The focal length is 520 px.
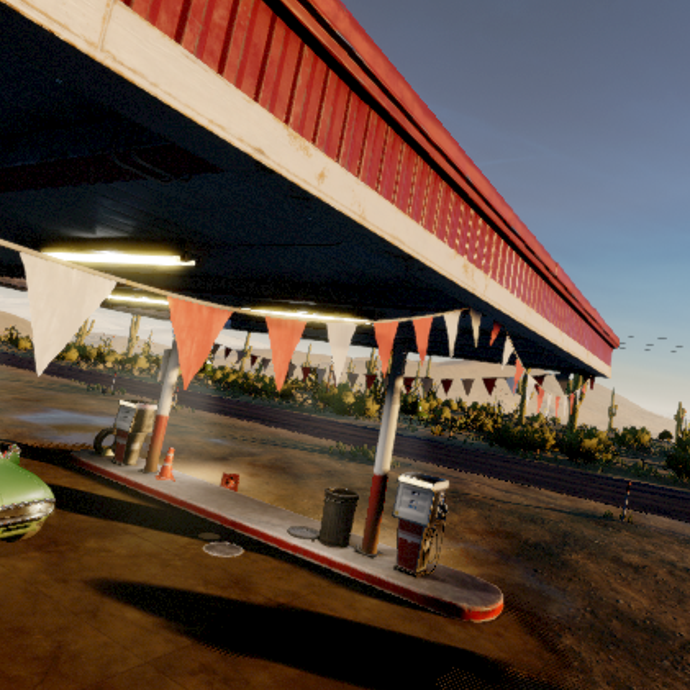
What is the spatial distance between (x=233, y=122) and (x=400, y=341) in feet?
26.7

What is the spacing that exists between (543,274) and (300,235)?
2.61 m

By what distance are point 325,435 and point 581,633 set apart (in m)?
17.4

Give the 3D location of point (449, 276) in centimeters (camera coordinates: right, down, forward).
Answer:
(72, -48, 346)

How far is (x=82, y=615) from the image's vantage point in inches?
267

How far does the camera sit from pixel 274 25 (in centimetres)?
197

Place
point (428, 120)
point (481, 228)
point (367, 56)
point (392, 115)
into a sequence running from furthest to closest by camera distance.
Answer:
1. point (481, 228)
2. point (428, 120)
3. point (392, 115)
4. point (367, 56)

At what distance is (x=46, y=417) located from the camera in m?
20.4

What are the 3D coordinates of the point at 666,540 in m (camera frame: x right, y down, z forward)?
(8.33, 4.98, 13.38)

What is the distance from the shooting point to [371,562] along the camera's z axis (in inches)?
366

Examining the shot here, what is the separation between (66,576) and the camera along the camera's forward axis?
25.4ft

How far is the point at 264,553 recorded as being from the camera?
965 centimetres

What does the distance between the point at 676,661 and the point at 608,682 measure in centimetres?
149

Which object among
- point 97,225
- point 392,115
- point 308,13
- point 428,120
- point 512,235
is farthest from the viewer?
point 97,225

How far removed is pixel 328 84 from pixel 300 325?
1180 mm

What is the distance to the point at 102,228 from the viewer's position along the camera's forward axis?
5.43 meters

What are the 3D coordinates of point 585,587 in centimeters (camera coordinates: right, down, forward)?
(450, 444, 981)

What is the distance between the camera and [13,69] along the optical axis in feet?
7.41

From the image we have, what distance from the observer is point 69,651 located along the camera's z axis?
6029mm

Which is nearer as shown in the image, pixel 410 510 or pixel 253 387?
pixel 410 510

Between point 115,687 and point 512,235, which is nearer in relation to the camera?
point 512,235

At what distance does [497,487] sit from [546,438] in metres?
14.5

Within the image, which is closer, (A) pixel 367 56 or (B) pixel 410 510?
(A) pixel 367 56
